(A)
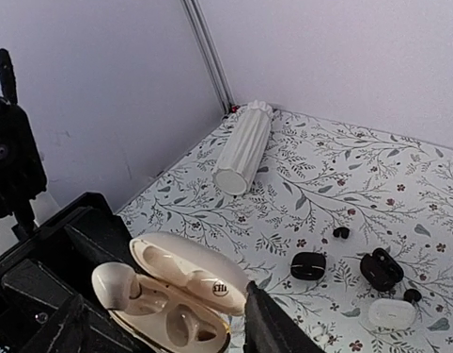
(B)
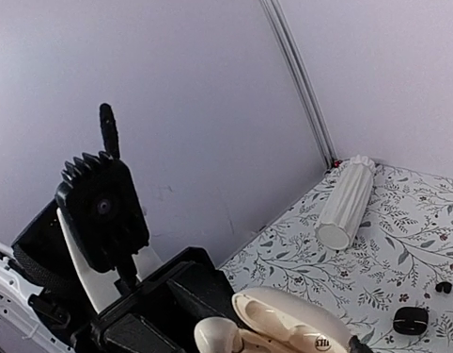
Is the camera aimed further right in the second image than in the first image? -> no
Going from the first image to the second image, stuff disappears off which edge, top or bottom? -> bottom
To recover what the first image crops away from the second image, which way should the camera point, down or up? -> up
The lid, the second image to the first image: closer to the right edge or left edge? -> left edge
